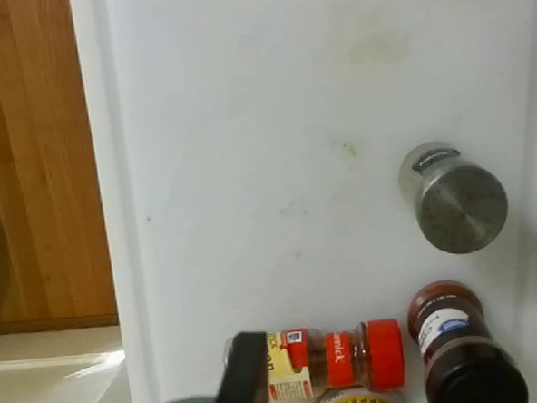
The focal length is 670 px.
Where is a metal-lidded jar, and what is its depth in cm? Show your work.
Location: (457, 199)
Edges: (415, 216), (493, 174)
Size in pixels = √((493 − 415)² + (216 − 174)²) = 89 px
Physical size ≈ 4.2 cm
Depth = focal length × physical size / size in pixels = 670 × 4.2 / 89 = 31.6 cm
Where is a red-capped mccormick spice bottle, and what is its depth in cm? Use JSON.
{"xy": [319, 359], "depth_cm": 41.1}
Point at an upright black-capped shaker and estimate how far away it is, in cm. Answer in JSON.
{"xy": [466, 359], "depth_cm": 33.5}
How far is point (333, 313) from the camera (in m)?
0.443
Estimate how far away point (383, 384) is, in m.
0.413
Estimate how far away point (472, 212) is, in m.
0.328
